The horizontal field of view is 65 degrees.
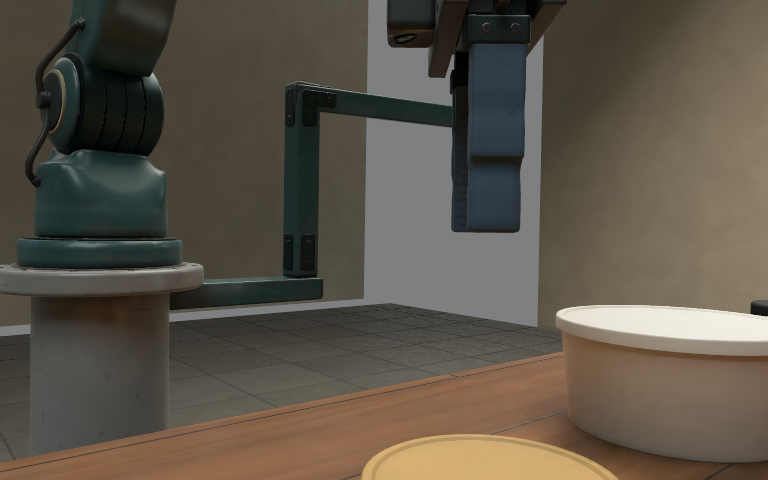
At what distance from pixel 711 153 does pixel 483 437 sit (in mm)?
5021

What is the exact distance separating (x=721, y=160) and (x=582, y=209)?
4.042 feet

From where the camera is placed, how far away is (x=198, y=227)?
22.058 ft

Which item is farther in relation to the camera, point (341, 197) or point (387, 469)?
point (341, 197)

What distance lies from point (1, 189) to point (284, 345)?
3.05 metres

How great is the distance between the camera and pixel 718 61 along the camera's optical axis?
4.63 meters

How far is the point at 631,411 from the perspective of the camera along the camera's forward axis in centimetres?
37.3

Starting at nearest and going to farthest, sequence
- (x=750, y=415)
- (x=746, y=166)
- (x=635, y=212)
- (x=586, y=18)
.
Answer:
(x=750, y=415)
(x=746, y=166)
(x=635, y=212)
(x=586, y=18)

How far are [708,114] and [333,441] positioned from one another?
5.11 metres

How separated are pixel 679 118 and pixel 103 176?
16.853 ft

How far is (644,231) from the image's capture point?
5080 millimetres

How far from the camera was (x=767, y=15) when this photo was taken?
437.3 cm

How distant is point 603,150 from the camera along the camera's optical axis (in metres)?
5.37

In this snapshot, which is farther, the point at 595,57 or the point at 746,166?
the point at 595,57

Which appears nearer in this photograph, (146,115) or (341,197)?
(146,115)

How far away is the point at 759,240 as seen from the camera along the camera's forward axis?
441.2cm

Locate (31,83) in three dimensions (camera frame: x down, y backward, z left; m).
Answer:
(-1.458, -5.666, 3.284)

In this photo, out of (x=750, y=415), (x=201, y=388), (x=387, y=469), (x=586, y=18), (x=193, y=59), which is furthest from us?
(x=193, y=59)

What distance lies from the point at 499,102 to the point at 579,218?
5.60 meters

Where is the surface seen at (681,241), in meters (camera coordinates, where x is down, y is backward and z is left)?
(0.012, -4.844, -2.369)

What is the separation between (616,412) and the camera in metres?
0.38

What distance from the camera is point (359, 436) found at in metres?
0.39

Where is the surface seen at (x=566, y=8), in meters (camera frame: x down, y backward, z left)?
(-2.155, -5.661, -1.699)
